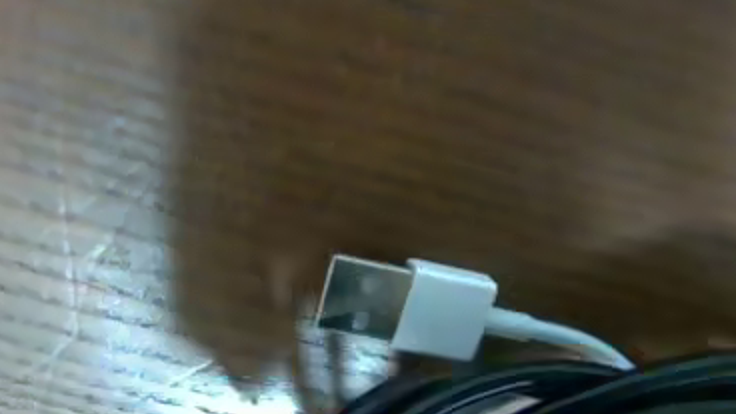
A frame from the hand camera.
Judging by eye, the spot at pixel (x=51, y=293) is 10.3 centimeters from the camera.
The direct distance between the spot at pixel (x=51, y=293) and the spot at pixel (x=15, y=331) works out to 1.0 centimeters.
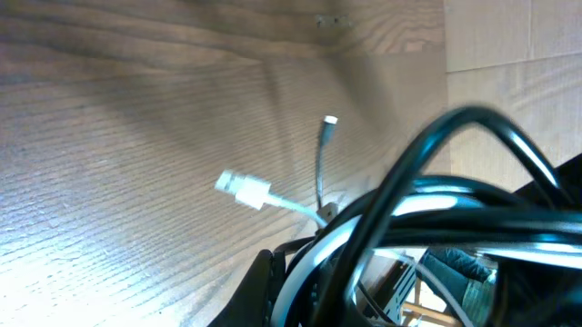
Judging by eye, the spot at pixel (x=366, y=55) is 45.2 centimeters from the camera.
The direct distance between the spot at pixel (x=268, y=293) and the spot at pixel (x=119, y=242) works out to 17.1 centimeters.
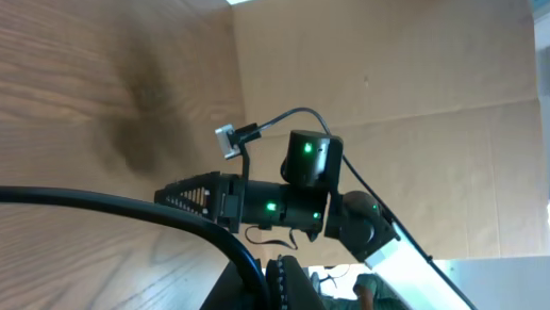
Judging by eye, the spot at pixel (x=250, y=6) is 102.6 centimeters from the camera.
The direct distance between the spot at pixel (x=249, y=107) and the spot at pixel (x=182, y=302) works out to 62.3 centimeters.
